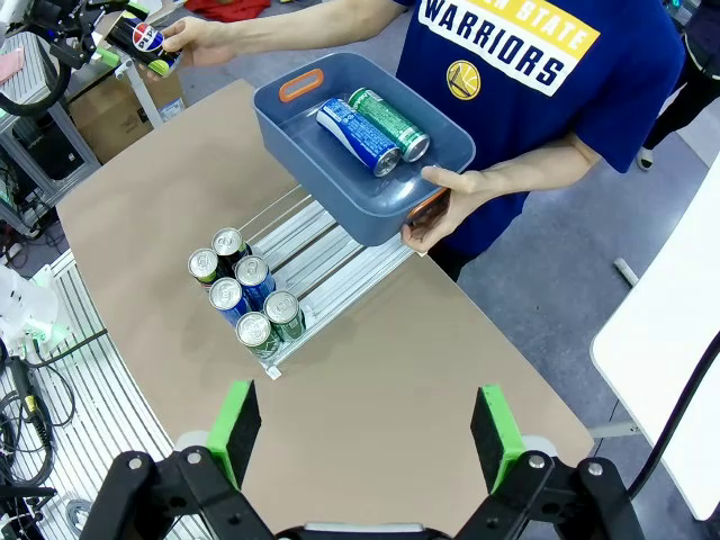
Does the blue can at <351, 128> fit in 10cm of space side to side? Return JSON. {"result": true}
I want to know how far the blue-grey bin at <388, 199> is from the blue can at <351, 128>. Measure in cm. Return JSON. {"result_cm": 11.3}
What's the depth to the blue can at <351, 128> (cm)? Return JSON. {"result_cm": 54.5}
